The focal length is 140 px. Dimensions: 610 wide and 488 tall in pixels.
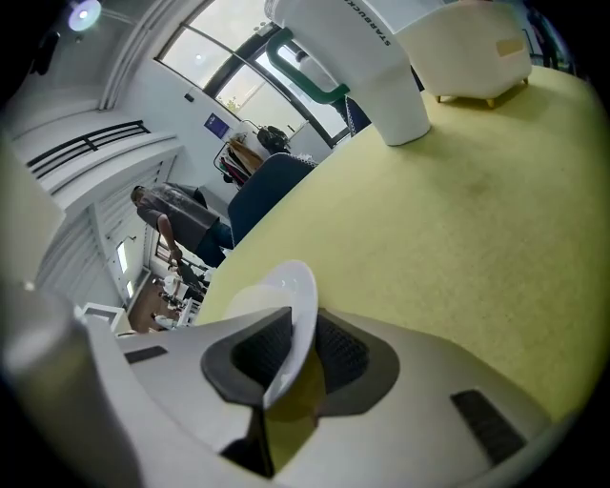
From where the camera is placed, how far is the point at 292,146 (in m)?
2.222

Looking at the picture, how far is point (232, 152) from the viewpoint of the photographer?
2060 mm

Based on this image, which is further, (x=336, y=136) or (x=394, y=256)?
(x=336, y=136)

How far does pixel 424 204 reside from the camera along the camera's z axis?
97mm

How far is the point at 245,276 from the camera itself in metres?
0.270

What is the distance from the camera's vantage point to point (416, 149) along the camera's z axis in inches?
5.10

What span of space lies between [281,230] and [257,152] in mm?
2563

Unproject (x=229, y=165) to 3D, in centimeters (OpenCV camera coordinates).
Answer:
(-126.5, -128.8, 215.7)

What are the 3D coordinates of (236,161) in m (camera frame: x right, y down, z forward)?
(-1.117, -1.333, 2.137)

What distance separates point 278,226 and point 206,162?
3.300m

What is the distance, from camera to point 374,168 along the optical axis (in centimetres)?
16.9

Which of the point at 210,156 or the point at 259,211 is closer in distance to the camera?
the point at 259,211

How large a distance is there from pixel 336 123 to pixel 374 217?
333.1 cm

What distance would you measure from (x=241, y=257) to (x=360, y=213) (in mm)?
306

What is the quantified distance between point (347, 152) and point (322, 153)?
8.257 ft

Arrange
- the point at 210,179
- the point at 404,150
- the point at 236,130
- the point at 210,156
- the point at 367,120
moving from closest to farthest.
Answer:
the point at 404,150, the point at 367,120, the point at 236,130, the point at 210,156, the point at 210,179

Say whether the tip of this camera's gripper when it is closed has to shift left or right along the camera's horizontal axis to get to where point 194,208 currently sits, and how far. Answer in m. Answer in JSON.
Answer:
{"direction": "left", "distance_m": 0.865}

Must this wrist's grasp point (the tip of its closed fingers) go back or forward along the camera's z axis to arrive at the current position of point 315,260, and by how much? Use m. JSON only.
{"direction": "forward", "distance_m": 0.050}

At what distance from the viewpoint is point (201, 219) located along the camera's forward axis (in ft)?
3.264

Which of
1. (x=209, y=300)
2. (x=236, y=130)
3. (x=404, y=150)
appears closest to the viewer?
(x=404, y=150)

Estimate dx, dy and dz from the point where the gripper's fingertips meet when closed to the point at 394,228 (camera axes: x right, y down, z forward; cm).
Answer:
(8.4, -6.3, 0.3)

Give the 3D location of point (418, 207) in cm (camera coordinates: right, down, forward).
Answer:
(9.7, -2.8, 10.0)

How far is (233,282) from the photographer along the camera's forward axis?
305 mm

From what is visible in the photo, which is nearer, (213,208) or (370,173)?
(370,173)

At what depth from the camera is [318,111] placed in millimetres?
2262

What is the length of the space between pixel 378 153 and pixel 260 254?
26.5 cm

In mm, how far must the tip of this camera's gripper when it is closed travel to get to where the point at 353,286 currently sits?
50
